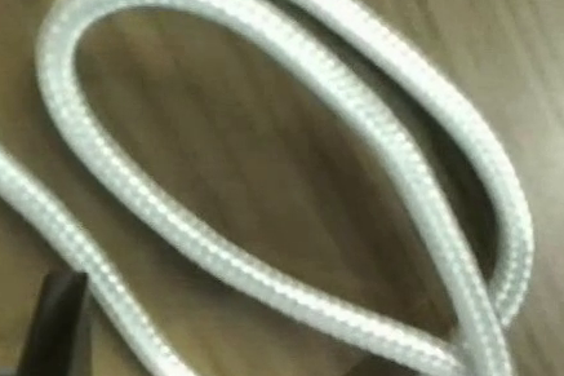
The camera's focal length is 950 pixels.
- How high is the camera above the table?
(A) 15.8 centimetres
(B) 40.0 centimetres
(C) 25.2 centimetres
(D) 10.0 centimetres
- A
